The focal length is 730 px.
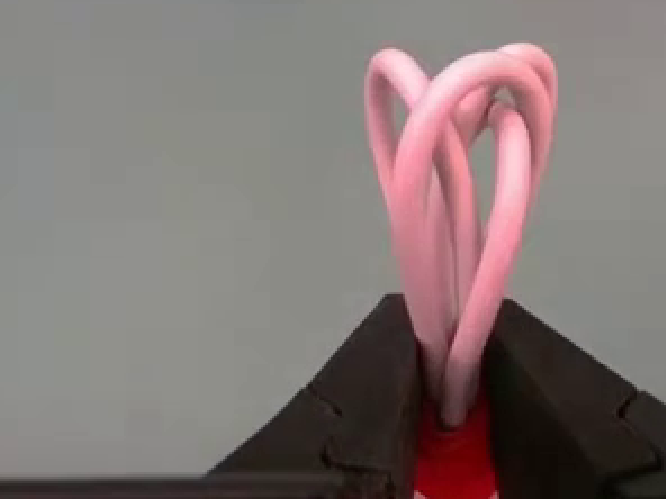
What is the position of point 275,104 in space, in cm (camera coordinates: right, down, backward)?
(-2.1, -5.4, -27.1)

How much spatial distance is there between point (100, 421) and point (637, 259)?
23.6 cm

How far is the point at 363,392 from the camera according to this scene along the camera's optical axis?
0.075 meters

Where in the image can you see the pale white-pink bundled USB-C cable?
(460,183)

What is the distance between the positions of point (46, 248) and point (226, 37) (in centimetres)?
10.6

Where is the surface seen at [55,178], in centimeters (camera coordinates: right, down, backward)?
(-10.2, -2.7, -27.5)

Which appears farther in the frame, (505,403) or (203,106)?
(203,106)

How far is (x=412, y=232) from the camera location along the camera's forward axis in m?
0.094

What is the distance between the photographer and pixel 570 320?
0.313 metres

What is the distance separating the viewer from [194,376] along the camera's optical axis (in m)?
0.308

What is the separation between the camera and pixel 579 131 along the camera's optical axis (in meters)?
0.282

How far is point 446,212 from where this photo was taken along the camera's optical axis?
3.89 inches

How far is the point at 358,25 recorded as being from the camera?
0.860 ft

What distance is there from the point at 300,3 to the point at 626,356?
8.18 inches

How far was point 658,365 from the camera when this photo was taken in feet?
1.065

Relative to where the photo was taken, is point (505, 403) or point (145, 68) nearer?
point (505, 403)

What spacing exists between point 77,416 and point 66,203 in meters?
0.092
